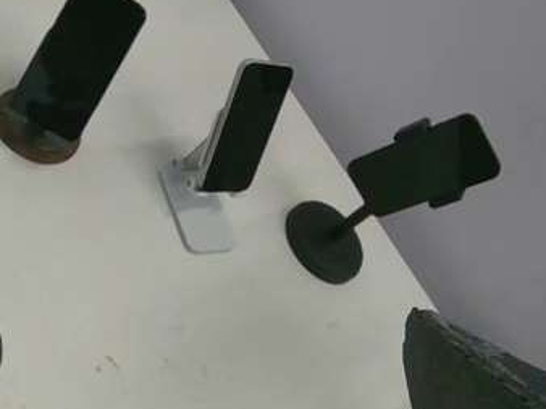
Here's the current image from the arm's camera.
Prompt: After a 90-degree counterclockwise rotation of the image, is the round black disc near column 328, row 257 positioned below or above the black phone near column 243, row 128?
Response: above

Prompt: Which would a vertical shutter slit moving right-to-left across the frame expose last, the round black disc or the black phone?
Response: the black phone

